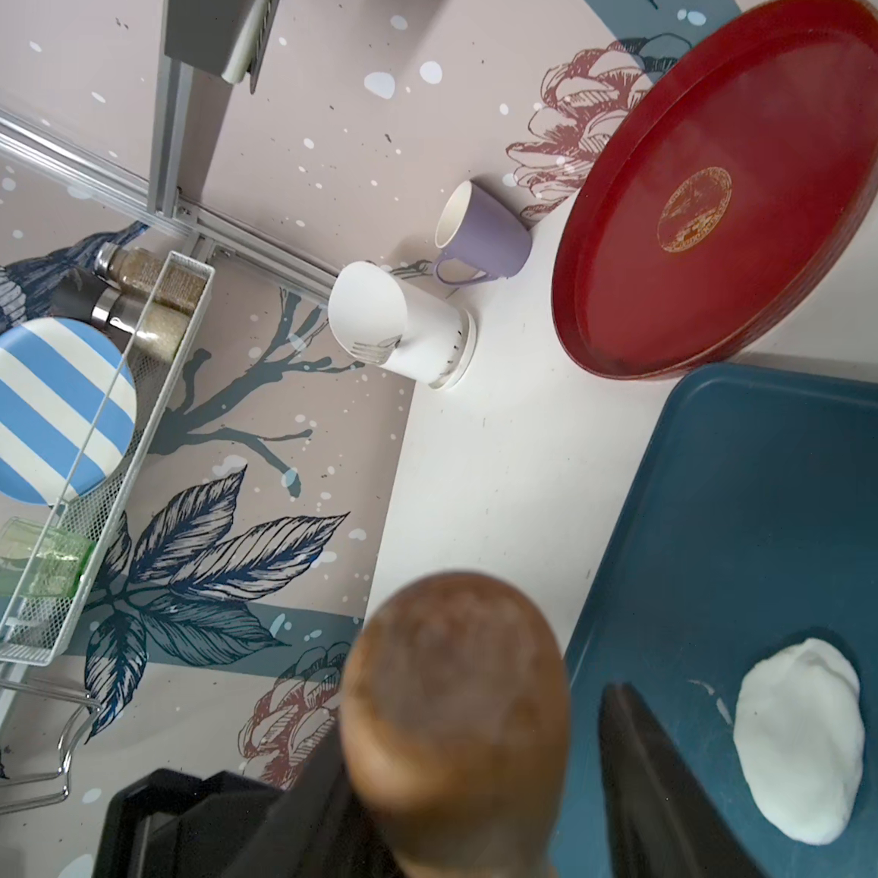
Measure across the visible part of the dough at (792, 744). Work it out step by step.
Physical size ≈ 5.8 cm
Edges: (737, 751), (864, 736)
Size in the image = sqrt((864 - 737)^2 + (751 - 736)^2) = 128 px
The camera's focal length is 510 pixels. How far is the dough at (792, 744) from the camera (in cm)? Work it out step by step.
Distance from the camera = focal length * physical size / size in the image = 510 * 5.8 / 128 = 23.1 cm
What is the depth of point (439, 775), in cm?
6.3
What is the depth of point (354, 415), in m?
0.846
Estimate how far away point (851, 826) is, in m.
0.222
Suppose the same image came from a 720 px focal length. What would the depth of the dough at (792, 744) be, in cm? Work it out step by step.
Distance from the camera = focal length * physical size / size in the image = 720 * 5.8 / 128 = 32.6 cm
